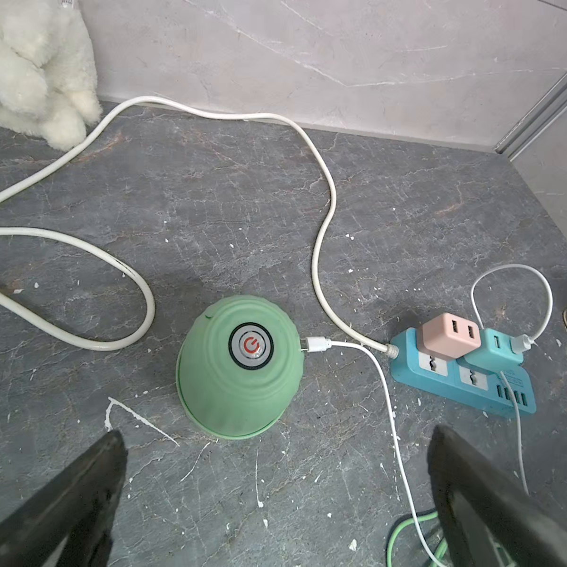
Operator: How far forward along the gripper's axis does the teal power strip sit relative to the gripper's fingertips? Reply in plain English.
Robot: It's 186mm.
Operator: How far forward along the gripper's axis does the mint green grinder sit relative to the gripper's fingertips? Reply in plain English.
Robot: It's 89mm.
Operator: Side offset from my fingertips to the teal power strip? Reply in plain English.
Robot: That's 181mm right.
Operator: Is the mint green grinder on the gripper's right or left side? Reply in plain English.
Robot: Confirmed: left.
